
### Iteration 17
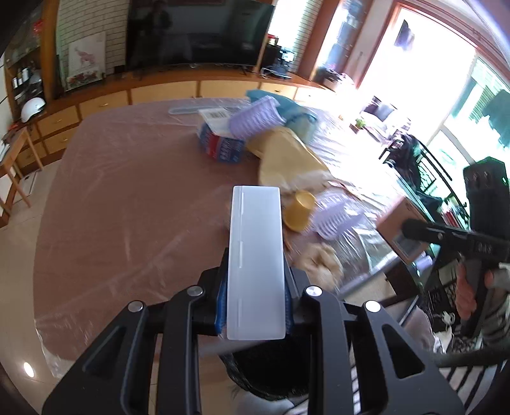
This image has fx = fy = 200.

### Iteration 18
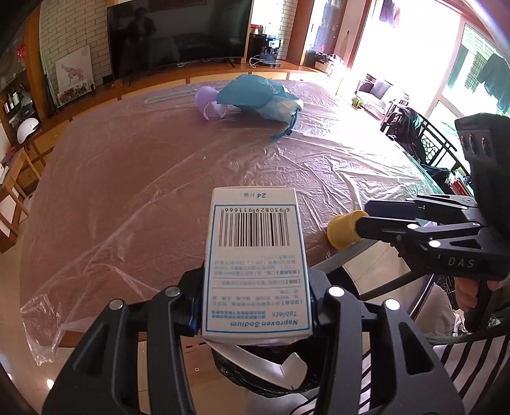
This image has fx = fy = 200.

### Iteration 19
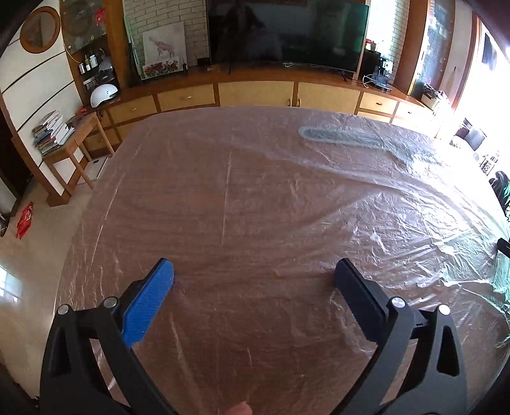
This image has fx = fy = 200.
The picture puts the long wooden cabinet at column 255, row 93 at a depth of 124 cm.
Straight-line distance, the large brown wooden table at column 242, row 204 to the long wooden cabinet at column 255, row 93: 138 cm.
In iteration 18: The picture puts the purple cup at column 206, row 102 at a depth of 26 cm.
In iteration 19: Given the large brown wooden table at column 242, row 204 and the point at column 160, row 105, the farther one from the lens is the point at column 160, row 105.
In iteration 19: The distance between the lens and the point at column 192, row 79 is 114 cm.
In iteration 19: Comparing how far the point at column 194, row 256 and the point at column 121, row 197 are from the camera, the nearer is the point at column 194, row 256.
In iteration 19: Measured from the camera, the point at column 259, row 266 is 11 cm away.
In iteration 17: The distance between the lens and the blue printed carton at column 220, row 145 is 25 cm.
